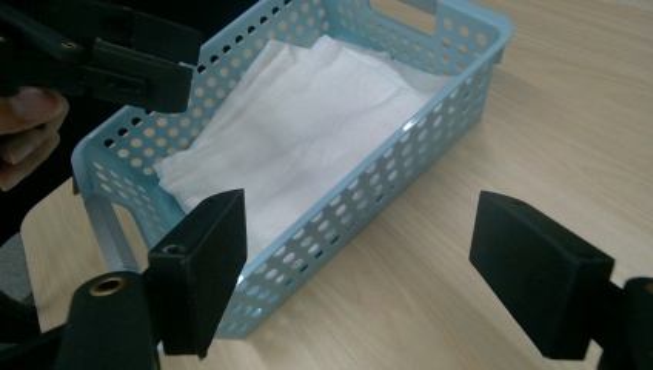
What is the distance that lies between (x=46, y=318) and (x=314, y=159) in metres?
0.295

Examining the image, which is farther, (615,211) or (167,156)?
(167,156)

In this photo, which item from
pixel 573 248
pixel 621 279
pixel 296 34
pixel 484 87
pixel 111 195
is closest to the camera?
pixel 573 248

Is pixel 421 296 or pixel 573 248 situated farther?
pixel 421 296

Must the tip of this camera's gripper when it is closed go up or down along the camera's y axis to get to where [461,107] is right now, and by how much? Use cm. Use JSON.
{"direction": "up", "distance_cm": 6.2}

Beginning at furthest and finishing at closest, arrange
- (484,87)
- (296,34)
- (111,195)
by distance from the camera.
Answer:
(296,34) > (111,195) > (484,87)

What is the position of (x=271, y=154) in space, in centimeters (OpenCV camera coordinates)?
(-5.0, -2.7, 30.7)

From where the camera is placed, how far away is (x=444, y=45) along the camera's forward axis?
0.267m

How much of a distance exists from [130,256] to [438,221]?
0.218m

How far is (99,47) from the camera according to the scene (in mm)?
140

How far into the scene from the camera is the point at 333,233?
23.3cm

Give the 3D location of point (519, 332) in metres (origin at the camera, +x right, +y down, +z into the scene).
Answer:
(0.120, 0.091, 0.205)

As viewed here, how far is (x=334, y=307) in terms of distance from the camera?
0.244 metres

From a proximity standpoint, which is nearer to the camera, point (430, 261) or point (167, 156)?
point (430, 261)

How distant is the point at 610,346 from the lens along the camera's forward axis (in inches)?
2.42

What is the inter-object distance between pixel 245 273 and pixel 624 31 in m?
0.364

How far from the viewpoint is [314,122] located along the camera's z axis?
31.1 centimetres

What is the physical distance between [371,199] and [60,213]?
36.5 cm

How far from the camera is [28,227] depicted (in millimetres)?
384

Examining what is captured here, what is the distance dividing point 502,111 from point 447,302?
0.166 metres

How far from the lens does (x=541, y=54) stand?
29.7cm

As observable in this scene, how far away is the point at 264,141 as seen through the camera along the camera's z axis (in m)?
0.317

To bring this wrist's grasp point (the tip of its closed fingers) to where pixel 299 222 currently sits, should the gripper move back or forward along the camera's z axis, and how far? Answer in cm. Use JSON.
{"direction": "forward", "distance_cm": 7.7}

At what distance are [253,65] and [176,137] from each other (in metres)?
0.106

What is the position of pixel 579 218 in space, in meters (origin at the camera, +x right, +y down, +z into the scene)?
(0.172, 0.023, 0.226)

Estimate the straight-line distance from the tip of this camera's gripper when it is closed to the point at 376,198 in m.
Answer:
0.135

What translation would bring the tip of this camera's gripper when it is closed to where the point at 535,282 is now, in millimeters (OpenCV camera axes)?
(38, 15, -39)
